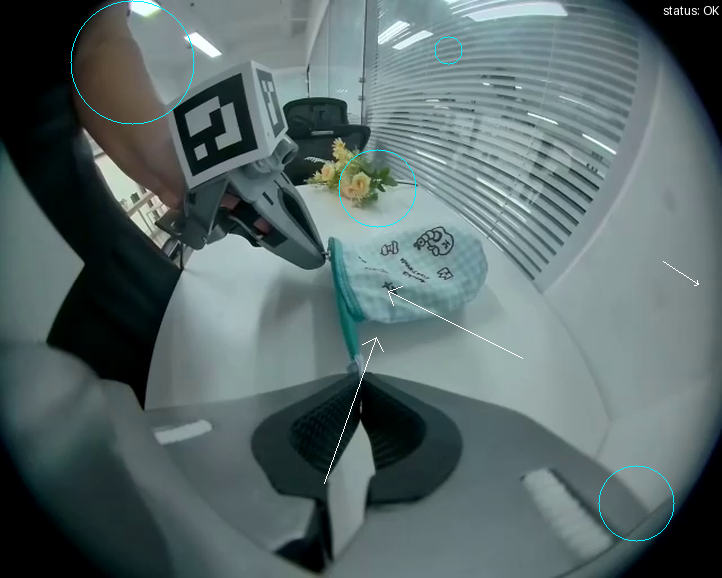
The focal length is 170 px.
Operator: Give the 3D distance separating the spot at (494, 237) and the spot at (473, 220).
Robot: 3.0 inches
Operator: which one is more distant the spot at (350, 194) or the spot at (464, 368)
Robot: the spot at (350, 194)
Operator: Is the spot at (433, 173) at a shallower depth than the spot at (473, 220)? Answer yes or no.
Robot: no
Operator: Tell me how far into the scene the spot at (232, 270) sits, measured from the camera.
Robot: 9.1 inches
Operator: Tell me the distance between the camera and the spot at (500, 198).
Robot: 11.9 inches
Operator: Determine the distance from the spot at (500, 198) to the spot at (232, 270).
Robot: 21.8 inches
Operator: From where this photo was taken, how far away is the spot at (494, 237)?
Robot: 13.7 inches
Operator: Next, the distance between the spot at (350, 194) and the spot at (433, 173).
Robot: 12.7 inches
